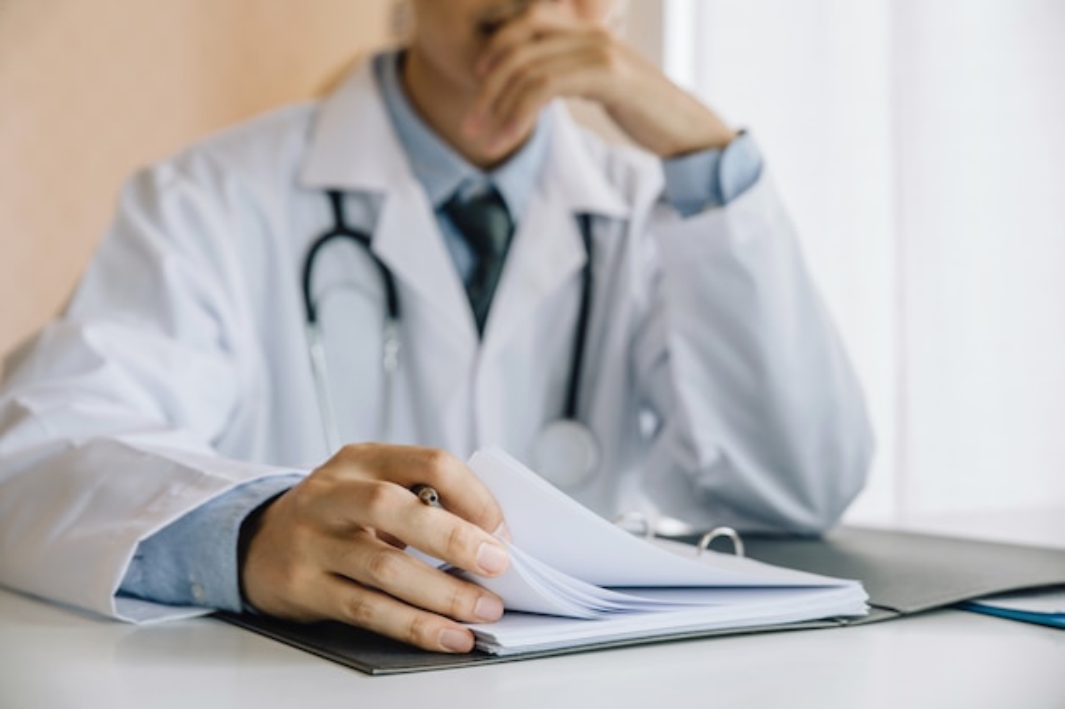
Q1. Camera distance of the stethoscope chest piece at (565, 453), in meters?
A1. ~1.443 meters.

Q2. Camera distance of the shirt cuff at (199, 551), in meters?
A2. ~1.033 meters.

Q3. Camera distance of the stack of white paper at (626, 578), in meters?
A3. ~0.975 meters.

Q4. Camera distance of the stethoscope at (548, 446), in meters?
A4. ~1.440 meters.

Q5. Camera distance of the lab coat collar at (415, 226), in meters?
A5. ~1.461 meters.

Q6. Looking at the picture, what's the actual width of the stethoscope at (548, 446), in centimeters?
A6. ~24.2 centimeters.

